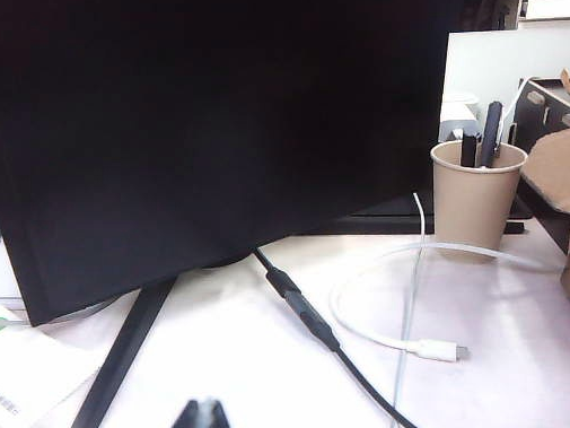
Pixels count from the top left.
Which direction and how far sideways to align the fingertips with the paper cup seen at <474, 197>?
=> Just about 18.4 centimeters right.
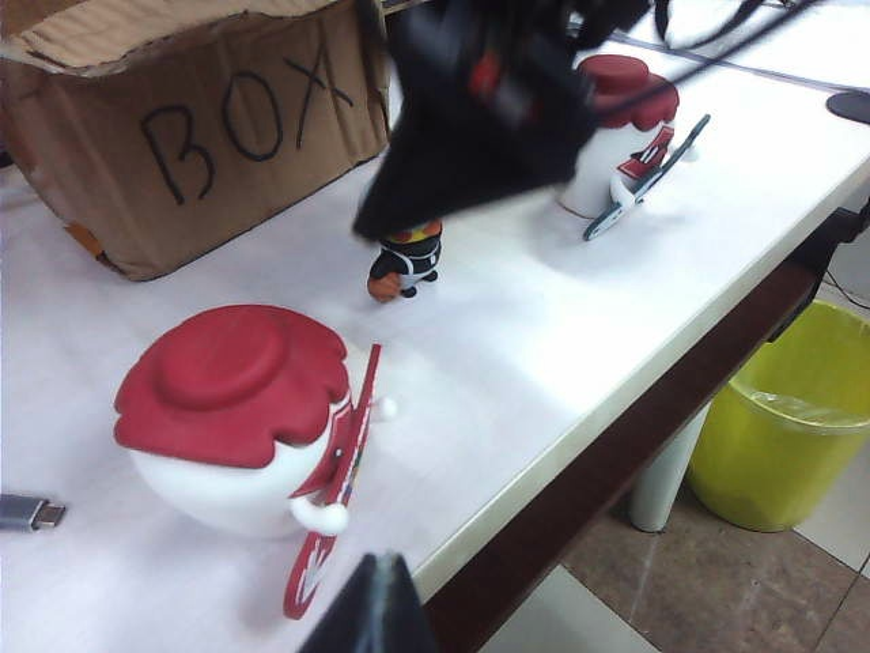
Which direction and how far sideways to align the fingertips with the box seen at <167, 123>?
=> Just about 12.2 centimeters left.
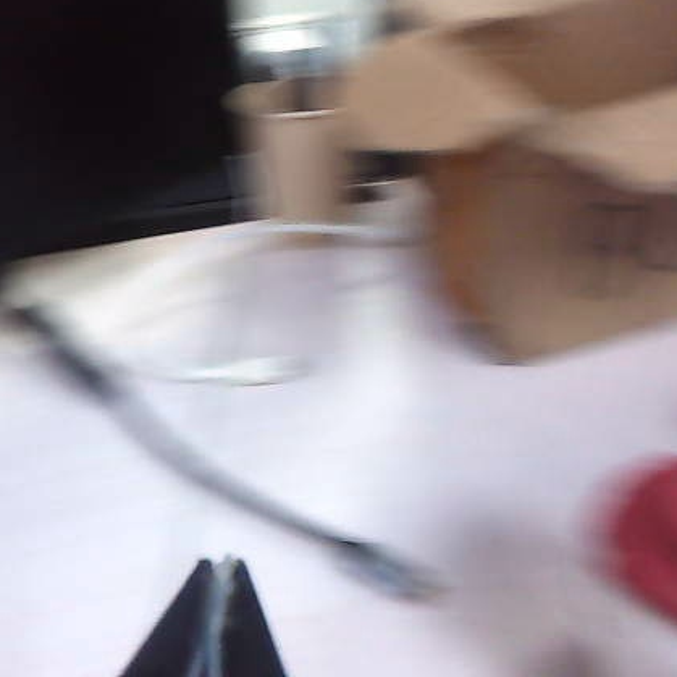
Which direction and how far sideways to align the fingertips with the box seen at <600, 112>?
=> Just about 11.8 centimeters right.
